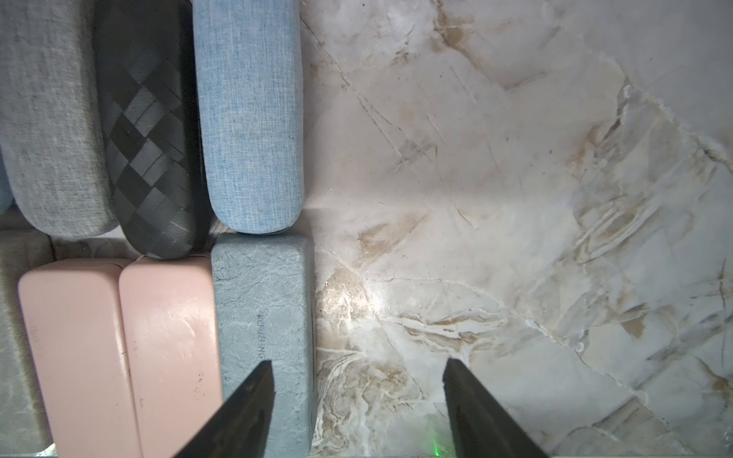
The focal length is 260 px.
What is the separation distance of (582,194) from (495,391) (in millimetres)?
168

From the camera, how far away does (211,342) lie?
0.609ft

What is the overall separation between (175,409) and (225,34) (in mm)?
243

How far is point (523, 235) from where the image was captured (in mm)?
202

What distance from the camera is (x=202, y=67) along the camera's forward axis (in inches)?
5.88

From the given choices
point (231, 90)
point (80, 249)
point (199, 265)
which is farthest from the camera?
point (80, 249)

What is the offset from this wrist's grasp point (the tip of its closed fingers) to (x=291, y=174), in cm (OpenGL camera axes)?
(-4.5, 8.2, -6.8)

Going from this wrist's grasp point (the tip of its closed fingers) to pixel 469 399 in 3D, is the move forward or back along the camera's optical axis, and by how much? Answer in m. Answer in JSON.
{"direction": "back", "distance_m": 0.020}

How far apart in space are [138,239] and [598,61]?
1.102ft

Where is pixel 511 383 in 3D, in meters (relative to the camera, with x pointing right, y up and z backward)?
(0.132, -0.127, -0.225)

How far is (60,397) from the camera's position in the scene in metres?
0.193

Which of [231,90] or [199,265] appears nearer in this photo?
[231,90]

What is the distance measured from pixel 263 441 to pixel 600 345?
27.2cm

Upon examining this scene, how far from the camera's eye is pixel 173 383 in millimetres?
190

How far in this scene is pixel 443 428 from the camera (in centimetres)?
23.2

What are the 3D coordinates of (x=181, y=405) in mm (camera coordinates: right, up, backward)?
(-135, -125, -193)

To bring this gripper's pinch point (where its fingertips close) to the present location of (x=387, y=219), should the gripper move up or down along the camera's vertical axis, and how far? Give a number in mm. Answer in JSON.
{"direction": "up", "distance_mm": 57}

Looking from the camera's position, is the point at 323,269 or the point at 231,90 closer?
the point at 231,90

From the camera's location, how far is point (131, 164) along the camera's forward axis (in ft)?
0.515

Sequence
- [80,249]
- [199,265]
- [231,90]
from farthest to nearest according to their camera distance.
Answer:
1. [80,249]
2. [199,265]
3. [231,90]

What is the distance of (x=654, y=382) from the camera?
0.736 ft

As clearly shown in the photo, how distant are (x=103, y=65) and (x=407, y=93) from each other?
0.188 meters

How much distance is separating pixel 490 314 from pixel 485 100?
0.513 ft

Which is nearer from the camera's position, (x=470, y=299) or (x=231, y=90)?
(x=231, y=90)

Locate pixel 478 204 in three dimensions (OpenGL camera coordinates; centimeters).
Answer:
(9.0, 1.7, -19.8)

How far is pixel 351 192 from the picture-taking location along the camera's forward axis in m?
0.197

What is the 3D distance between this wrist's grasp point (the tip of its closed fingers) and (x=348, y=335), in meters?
0.127
